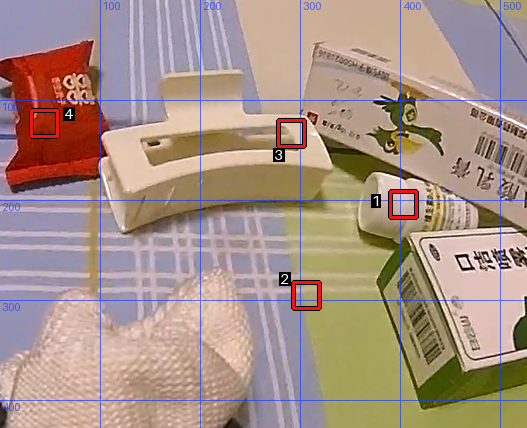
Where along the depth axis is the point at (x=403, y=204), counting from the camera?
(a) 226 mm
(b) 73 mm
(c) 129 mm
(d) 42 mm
a
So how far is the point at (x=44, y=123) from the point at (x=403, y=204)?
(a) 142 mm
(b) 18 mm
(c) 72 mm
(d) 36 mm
a
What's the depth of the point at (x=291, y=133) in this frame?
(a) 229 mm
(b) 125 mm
a
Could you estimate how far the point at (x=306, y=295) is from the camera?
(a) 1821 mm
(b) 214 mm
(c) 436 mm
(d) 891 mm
b
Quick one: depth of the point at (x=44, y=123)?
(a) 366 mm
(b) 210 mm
b
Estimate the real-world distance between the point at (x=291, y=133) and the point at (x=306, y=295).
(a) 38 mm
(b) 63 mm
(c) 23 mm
b
